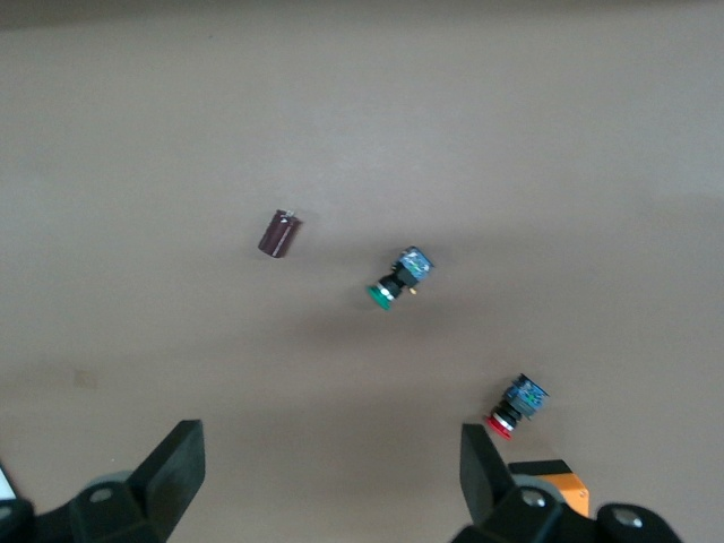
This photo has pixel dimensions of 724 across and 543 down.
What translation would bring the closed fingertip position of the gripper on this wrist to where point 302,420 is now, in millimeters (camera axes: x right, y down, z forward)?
(-71, 132, 408)

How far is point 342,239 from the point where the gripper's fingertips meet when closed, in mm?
384

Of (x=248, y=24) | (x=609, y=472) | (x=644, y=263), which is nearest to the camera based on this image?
(x=248, y=24)

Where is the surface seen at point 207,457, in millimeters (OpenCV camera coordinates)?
(-210, 246, 579)

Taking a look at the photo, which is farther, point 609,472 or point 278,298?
point 609,472

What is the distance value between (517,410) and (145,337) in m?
0.477

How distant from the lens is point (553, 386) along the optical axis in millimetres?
565

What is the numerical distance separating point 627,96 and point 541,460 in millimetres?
470

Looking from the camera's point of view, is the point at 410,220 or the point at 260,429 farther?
the point at 260,429

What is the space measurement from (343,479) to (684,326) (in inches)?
19.12

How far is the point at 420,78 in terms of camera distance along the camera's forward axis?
19.87 inches

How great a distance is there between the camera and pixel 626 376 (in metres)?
0.563

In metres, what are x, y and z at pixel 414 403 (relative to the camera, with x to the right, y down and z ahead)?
(0.064, 0.169, 0.568)

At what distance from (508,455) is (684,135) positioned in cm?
45.4

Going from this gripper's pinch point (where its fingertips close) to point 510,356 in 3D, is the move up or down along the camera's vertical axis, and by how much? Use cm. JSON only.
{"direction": "down", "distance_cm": 4.7}

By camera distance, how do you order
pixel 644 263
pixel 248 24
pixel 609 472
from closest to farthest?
pixel 248 24 < pixel 644 263 < pixel 609 472

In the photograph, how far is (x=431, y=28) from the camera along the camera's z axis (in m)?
0.496

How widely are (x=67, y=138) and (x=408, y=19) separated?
0.424 metres

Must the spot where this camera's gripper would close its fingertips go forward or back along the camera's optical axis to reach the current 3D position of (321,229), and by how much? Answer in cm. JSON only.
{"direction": "forward", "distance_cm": 36.8}

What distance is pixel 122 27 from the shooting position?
0.496m

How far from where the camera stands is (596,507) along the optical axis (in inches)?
23.37

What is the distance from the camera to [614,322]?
1.811 feet

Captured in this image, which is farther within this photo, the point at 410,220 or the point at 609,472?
the point at 609,472

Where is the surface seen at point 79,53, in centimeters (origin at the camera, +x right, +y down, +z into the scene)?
(-32.9, -25.3, 50.0)

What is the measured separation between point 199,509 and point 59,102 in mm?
546

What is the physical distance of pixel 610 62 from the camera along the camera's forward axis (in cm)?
50.3

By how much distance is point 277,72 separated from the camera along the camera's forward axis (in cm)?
50.3
